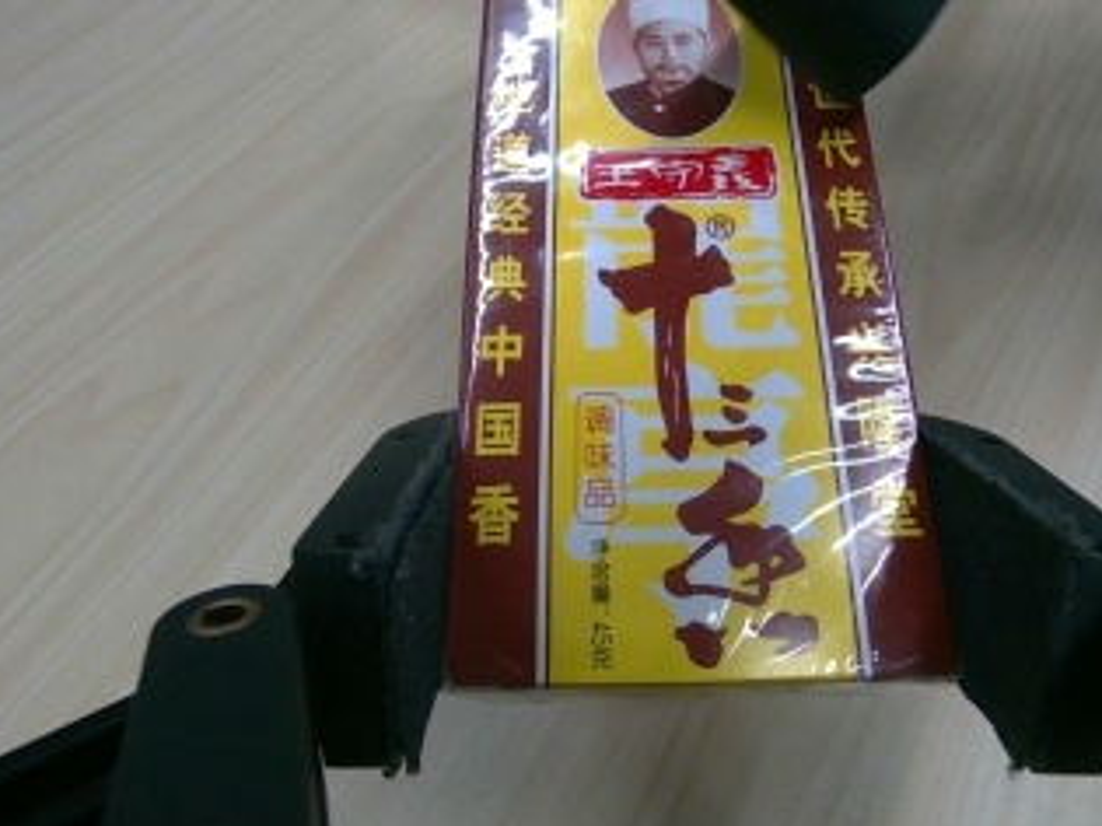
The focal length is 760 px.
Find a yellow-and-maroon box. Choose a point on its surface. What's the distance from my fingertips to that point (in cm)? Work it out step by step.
Where the fingertips would meet: at (684, 470), depth ≈ 11.4 cm
Yellow-and-maroon box: at (694, 512), depth ≈ 8.0 cm
Ahead = object depth − fingertip depth = 8.0 − 11.4 = -3.4 cm
Right of the fingertips ≈ -0.2 cm
Down from the fingertips ≈ 0.2 cm
Distance = √(ahead² + right² + down²) = √((-3.4)² + (-0.2)² + 0.2²) = 3.4 cm
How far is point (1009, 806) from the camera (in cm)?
13.3
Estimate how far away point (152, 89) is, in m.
0.269
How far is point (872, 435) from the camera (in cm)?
8.5
